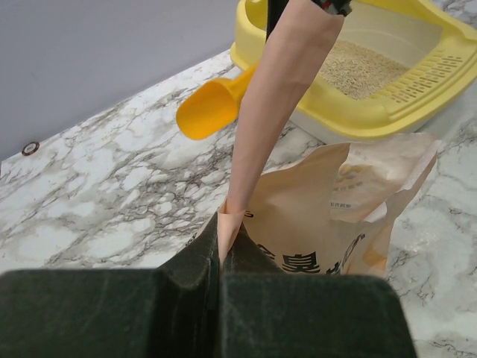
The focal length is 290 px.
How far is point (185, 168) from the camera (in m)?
0.507
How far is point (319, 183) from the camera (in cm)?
14.6
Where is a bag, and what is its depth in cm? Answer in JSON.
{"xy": [322, 214], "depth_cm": 15.2}
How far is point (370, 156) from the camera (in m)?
0.216
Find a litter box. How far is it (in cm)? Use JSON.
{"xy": [410, 31], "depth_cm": 49.7}
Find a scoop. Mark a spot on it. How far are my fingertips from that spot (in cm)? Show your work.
Where the fingertips would meet: pixel (227, 219), depth ≈ 14.9 cm
Scoop: pixel (212, 107), depth ≈ 39.4 cm
Ahead = object depth - fingertip depth = 39.4 - 14.9 = 24.5 cm
Right of the fingertips ≈ -3.1 cm
Down from the fingertips ≈ -12.0 cm
Total distance = √(ahead² + right² + down²) = √(24.5² + (-3.1)² + (-12.0)²) = 27.5 cm
